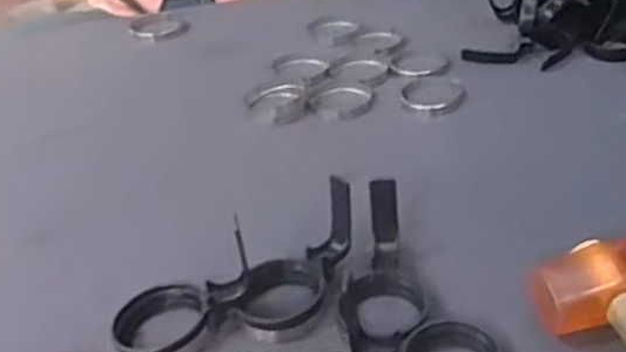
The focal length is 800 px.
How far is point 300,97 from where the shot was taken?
886 millimetres

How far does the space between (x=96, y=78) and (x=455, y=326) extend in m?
0.594

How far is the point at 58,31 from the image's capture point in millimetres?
1120

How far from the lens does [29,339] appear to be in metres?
0.647

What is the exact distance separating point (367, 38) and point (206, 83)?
21.1 centimetres

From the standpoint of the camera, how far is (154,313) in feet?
2.119

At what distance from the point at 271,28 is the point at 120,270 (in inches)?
17.74

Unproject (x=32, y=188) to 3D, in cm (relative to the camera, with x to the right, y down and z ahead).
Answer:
(-26.0, 1.0, 81.3)

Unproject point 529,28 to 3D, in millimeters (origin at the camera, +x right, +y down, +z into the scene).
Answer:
(257, -175, 917)

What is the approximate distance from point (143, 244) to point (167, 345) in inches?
5.54

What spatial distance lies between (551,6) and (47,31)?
66.4 cm

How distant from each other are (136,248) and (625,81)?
549 mm

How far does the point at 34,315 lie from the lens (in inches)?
26.36

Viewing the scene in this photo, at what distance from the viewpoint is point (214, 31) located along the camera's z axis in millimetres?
1083

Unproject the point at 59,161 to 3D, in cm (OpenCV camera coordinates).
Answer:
(-24.7, -1.7, 85.1)

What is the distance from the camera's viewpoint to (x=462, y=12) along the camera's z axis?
3.498ft

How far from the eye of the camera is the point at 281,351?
0.624 metres

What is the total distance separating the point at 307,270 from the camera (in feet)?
2.126
